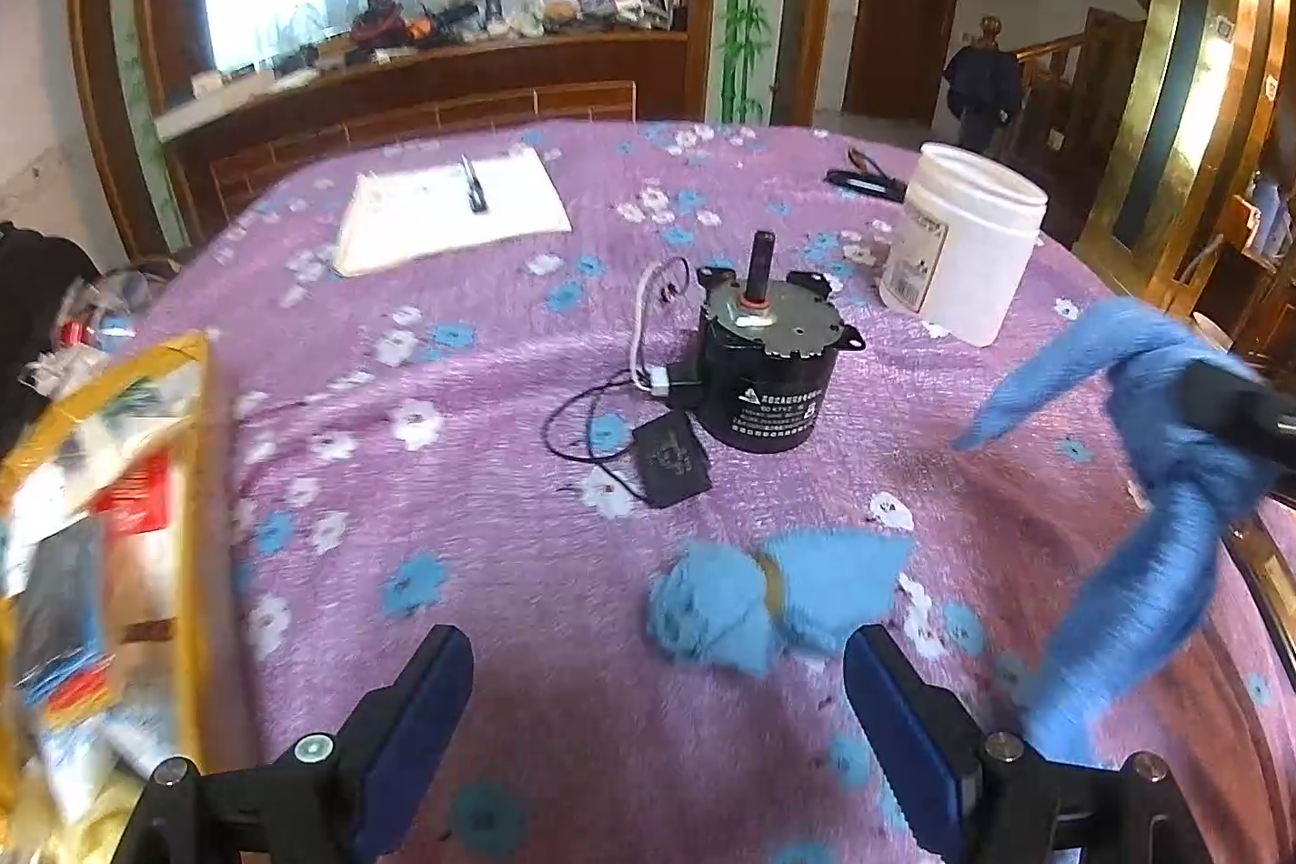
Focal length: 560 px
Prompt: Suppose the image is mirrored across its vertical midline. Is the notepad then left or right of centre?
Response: Right

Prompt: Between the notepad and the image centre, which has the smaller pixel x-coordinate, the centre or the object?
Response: The object

